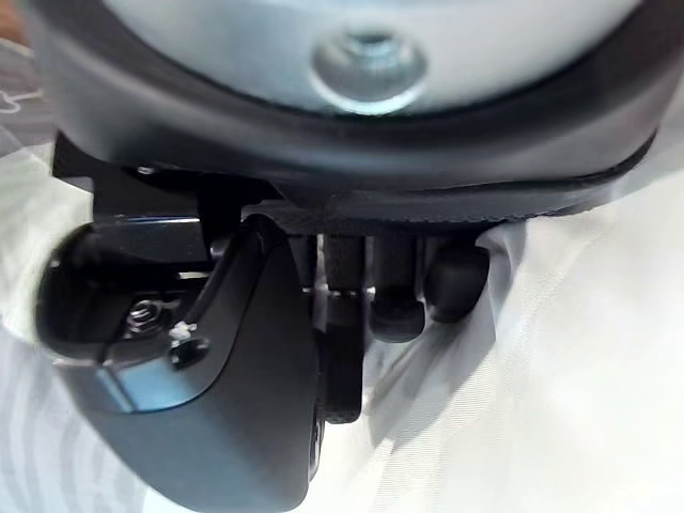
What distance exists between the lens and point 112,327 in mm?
57

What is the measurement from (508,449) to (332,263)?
0.076 meters

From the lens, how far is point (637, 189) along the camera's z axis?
84 millimetres

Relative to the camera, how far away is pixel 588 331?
0.083 m

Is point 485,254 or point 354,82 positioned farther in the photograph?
point 485,254

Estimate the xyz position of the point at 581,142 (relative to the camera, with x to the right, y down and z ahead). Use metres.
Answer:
(0.038, -0.019, 0.053)

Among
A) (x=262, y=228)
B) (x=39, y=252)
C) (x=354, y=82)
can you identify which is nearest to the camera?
(x=354, y=82)

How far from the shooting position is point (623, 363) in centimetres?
7.9

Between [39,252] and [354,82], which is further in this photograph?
[39,252]

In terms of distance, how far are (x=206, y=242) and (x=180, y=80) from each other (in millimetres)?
30

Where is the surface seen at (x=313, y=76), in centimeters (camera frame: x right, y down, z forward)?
(-0.5, -2.5, 4.4)

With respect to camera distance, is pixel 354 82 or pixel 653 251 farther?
pixel 653 251

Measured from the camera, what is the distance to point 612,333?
0.081 m

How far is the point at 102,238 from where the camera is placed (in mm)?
63

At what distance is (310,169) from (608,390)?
88mm

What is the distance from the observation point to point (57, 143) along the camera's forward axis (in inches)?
2.66

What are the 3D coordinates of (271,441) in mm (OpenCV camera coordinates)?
(-17, 39, 70)

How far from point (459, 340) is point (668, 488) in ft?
0.178

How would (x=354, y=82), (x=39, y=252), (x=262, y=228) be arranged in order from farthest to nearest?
(x=39, y=252), (x=262, y=228), (x=354, y=82)

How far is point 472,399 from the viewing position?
9.5cm

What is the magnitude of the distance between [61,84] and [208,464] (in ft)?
0.231

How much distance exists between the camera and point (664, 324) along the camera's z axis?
0.251 ft

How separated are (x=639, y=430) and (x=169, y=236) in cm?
11.2
